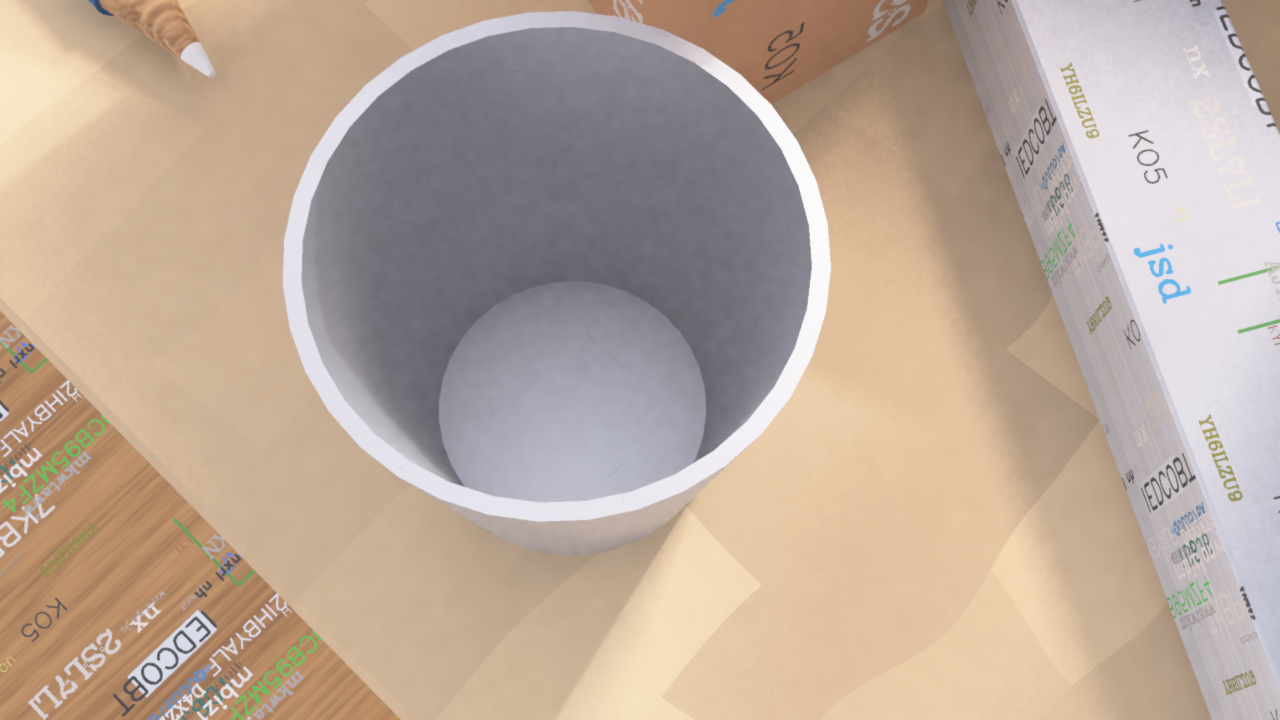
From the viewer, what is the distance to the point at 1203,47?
1.146ft

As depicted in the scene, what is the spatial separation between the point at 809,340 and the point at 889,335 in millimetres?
100

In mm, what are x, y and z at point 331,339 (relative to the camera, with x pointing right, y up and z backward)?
(-52, 3, -288)

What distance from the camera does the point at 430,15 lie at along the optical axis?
39.5cm

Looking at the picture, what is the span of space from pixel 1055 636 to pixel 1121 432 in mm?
44

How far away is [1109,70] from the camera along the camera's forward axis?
34.7 centimetres

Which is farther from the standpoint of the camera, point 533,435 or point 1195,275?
point 533,435

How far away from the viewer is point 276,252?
1.236 feet

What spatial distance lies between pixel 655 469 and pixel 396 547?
56mm

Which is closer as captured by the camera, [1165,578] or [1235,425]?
[1235,425]

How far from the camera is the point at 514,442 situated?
36.0cm

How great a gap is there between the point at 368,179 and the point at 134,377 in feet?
0.320

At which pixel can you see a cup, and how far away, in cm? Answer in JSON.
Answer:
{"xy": [557, 274], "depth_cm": 36.8}

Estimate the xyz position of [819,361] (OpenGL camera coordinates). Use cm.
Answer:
(3.9, 0.0, -37.0)

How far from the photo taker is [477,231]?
1.120 ft

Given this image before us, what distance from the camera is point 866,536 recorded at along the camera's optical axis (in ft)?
1.175

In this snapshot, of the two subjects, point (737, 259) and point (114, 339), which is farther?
point (114, 339)

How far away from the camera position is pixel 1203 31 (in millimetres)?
350
